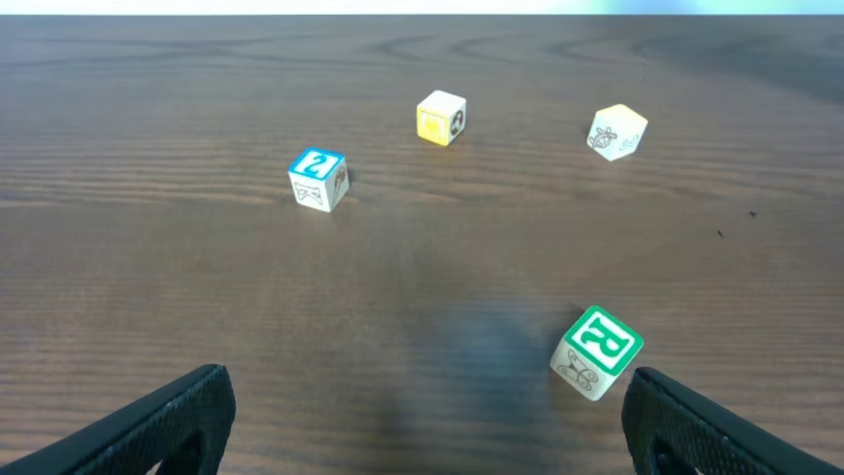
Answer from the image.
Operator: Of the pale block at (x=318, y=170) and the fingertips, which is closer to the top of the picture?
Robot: the pale block at (x=318, y=170)
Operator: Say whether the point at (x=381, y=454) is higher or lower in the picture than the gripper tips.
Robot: lower
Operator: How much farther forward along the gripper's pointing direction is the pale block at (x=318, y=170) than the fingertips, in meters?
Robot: about 0.207 m
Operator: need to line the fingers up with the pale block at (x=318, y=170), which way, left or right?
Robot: left
